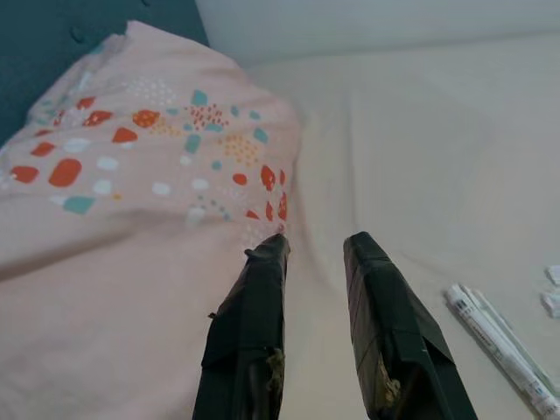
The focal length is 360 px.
Tell which is farther away: the surface at [43, 380] or the surface at [160, 151]. Reply in plain English.
=> The farther one is the surface at [160, 151].
Now find how far the surface at [450, 198] is from the surface at [160, 151]. Roughly is fine. Reply in plain English.
=> About 15 inches.
Depth of the pillow at [131, 192] from the viewer? Roughly is fine. Reply in plain English.
=> It's 15 inches away.
Please give distance of the surface at [112, 135] from the pillow at [131, 192]. Roughly is fine. Reply in plain English.
=> That's roughly 3 inches.
The surface at [112, 135] is how far from the camera? Roughly is fine. Reply in plain English.
=> Looks like 16 inches.
Camera-to-surface at [528, 275] range? Roughly is fine. Reply in plain English.
=> Maybe 15 inches.
How far is the surface at [535, 277] from me, looking through this camera? Roughly is fine. Reply in plain English.
=> 15 inches.
